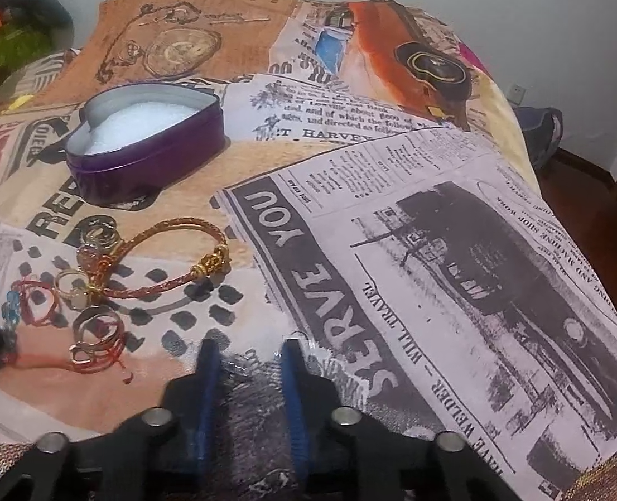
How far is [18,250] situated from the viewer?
0.133m

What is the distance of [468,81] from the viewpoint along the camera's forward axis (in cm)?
50.0

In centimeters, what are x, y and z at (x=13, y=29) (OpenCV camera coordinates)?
(-122.0, -102.8, 85.1)

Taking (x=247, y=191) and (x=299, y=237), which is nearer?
(x=299, y=237)

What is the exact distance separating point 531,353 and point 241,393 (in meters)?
0.121

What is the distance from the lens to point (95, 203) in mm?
171

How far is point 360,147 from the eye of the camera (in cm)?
22.1

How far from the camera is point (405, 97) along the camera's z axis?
47.6 centimetres

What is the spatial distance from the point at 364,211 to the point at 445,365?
9.0cm

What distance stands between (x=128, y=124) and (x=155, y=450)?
0.197 metres

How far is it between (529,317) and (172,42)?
59.2cm

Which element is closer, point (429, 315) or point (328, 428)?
point (328, 428)

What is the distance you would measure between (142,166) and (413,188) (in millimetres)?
155

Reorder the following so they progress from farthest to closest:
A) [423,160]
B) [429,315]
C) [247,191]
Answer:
[423,160] > [247,191] > [429,315]

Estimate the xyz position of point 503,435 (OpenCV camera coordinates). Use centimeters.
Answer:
(7.4, 6.3, 9.7)

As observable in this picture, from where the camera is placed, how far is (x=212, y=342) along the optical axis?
0.360 ft

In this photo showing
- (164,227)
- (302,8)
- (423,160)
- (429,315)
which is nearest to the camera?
(429,315)

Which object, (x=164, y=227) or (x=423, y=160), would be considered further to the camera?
(x=423, y=160)

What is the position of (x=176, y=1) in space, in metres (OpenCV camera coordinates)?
(-0.218, -0.471, 0.485)

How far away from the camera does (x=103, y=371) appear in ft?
0.350

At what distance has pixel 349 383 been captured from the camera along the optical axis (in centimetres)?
11.5

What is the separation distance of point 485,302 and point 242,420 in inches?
4.52

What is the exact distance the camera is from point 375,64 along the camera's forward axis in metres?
0.504
